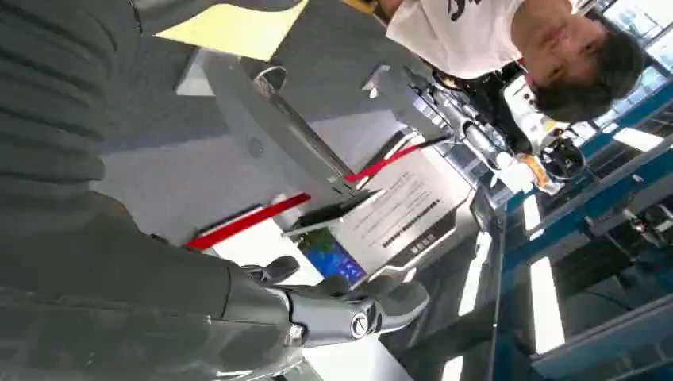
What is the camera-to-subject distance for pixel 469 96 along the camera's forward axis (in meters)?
2.033
